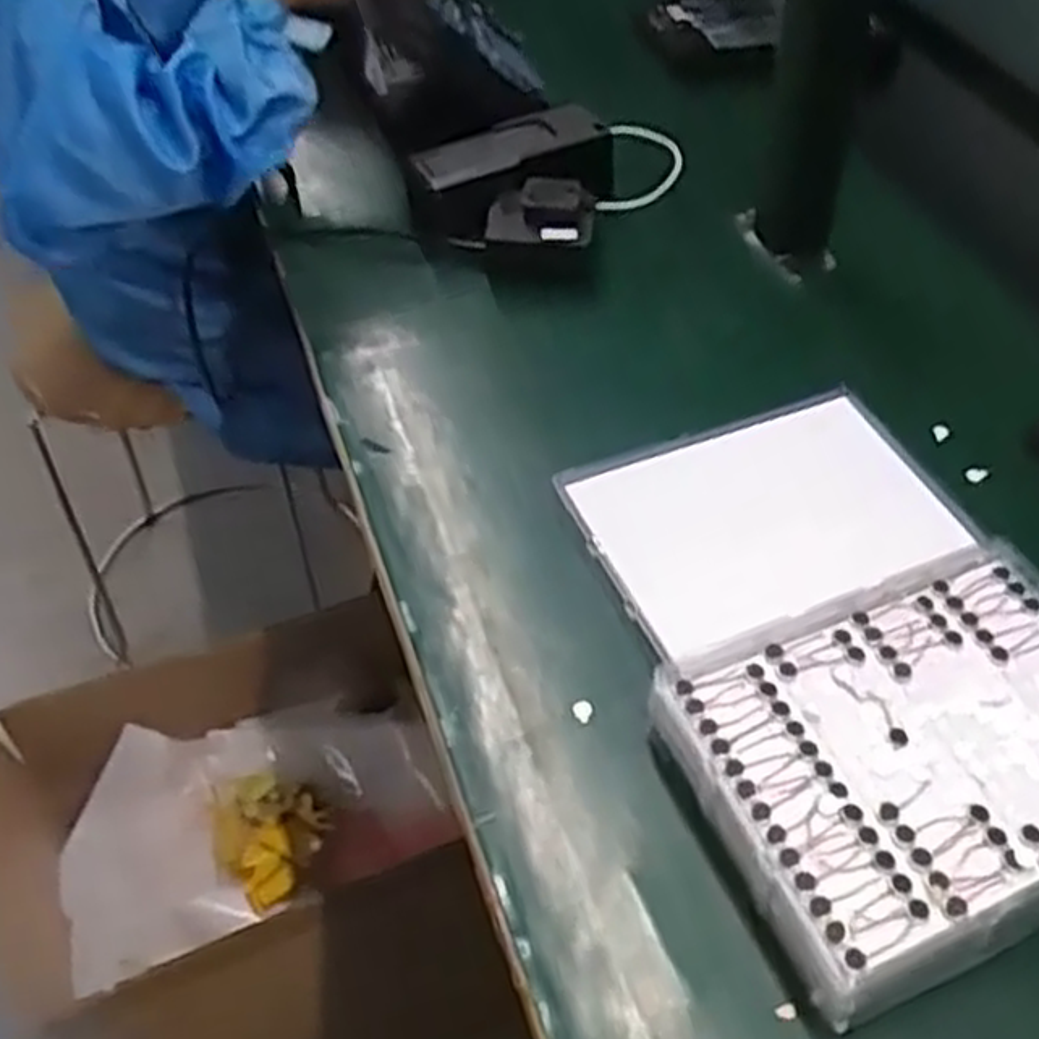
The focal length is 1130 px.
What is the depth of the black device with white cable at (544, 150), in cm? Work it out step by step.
Edges: (411, 205), (675, 139)
Physical size ≈ 21.0 cm
Size in pixels = sqrt((675 - 411)^2 + (205 - 139)^2) = 272 px
Distance = focal length * physical size / size in pixels = 1130 * 21.0 / 272 = 87.2 cm
